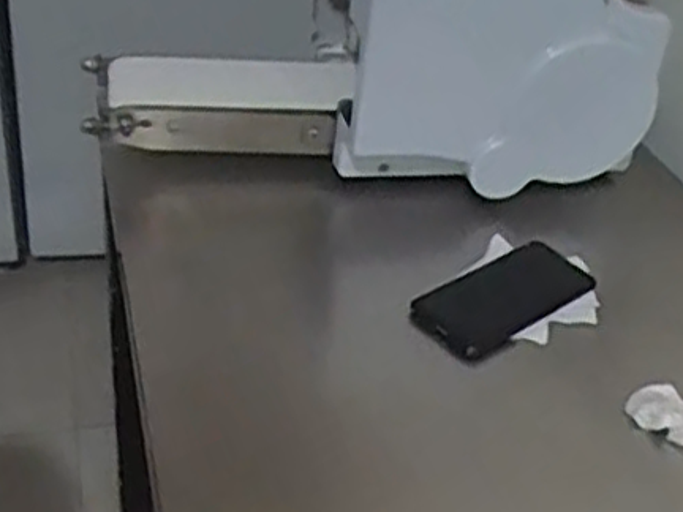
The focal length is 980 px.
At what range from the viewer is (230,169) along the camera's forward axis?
96.5cm

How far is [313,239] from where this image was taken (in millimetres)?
1014

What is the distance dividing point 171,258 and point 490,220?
33.7 centimetres

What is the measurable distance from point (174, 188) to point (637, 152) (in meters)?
0.474

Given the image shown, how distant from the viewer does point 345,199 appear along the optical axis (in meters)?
0.990

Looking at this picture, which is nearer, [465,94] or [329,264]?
[465,94]

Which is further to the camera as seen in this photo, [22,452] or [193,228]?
[22,452]

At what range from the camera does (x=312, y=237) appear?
3.330 ft

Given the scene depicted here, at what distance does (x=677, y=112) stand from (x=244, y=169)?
1.470 feet

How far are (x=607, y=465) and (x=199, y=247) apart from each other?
0.483 m

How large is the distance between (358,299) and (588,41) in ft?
1.178

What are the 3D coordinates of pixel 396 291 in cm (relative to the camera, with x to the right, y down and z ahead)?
(5.8, 3.8, 105.5)

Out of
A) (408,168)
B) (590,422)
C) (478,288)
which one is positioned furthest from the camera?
(408,168)

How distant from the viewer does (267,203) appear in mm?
994

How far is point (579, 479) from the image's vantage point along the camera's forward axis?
72.1 centimetres

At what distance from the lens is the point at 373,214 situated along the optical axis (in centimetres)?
99.8

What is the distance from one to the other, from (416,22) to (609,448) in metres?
0.387

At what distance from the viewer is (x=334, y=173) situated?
0.959 metres

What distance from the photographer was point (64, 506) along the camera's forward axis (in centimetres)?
159.2

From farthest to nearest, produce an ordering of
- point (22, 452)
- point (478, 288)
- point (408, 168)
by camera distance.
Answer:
point (22, 452) → point (408, 168) → point (478, 288)

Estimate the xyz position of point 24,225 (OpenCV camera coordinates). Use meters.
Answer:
(-0.594, -0.058, 1.838)

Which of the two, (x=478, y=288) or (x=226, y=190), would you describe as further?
(x=226, y=190)

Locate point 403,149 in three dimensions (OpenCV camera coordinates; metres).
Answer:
(0.059, -0.101, 0.931)
